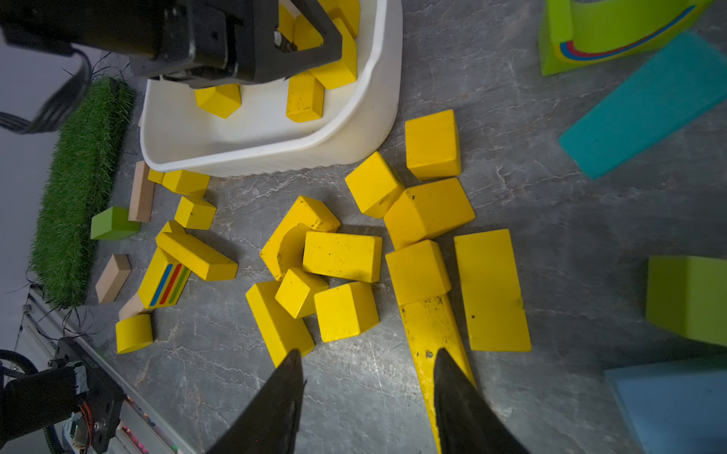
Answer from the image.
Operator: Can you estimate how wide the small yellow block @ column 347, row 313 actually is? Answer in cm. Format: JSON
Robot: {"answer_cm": 4.0}
